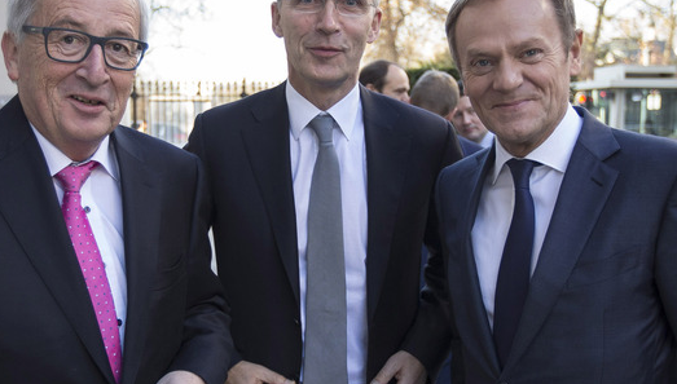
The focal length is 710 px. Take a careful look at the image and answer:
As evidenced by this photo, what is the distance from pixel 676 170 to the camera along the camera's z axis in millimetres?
1715

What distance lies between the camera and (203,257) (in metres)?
2.02

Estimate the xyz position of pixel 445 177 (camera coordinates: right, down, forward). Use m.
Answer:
(0.33, -0.04, 2.21)

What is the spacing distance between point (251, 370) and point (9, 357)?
860mm

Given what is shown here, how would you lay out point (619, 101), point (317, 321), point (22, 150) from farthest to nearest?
point (619, 101) → point (317, 321) → point (22, 150)

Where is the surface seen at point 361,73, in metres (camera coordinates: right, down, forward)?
(0.18, -0.93, 5.52)

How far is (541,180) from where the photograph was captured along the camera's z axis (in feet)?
6.26

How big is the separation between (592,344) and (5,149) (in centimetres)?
144

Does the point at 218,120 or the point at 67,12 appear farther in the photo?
the point at 218,120

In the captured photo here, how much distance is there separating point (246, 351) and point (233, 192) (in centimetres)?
52

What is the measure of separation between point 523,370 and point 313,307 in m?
0.67

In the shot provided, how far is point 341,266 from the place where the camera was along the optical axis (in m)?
2.19

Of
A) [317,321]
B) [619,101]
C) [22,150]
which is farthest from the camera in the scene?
[619,101]

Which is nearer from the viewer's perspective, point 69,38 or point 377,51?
point 69,38

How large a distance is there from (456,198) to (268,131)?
0.67m

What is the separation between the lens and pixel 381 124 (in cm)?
240

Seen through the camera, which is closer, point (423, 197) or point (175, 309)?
point (175, 309)

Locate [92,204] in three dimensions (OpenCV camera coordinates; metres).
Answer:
(-0.61, 0.03, 1.71)

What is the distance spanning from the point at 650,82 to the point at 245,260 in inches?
981

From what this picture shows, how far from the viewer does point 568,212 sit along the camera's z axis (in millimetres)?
1768

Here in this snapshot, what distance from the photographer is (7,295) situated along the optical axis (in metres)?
1.47

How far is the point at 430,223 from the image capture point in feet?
8.14

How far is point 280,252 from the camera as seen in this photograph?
7.24 ft
